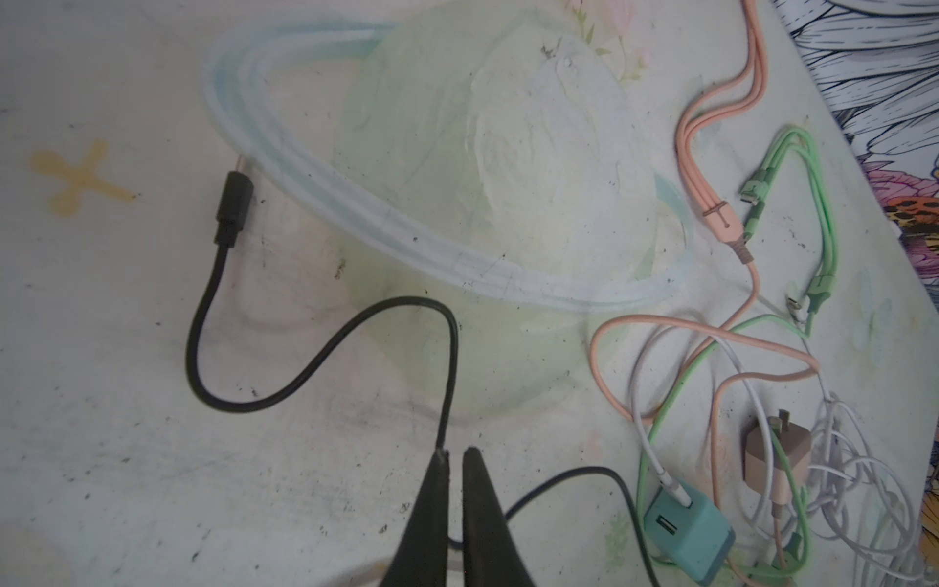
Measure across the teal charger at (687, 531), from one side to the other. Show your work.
Physical span ≈ 4.1 cm
Edges: (667, 556), (713, 503)
Apparent span = √((713 - 667)² + (556 - 503)²) = 70 px
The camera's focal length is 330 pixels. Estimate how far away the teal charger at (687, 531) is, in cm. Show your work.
Distance = focal length · physical span / apparent span = 330 · 4.1 / 70 = 19.3 cm
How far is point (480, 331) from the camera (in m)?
0.161
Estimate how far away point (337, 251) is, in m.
0.133
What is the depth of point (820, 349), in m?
0.321
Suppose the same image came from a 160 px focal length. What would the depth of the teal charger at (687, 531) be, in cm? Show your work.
Distance = focal length · physical span / apparent span = 160 · 4.1 / 70 = 9.4 cm
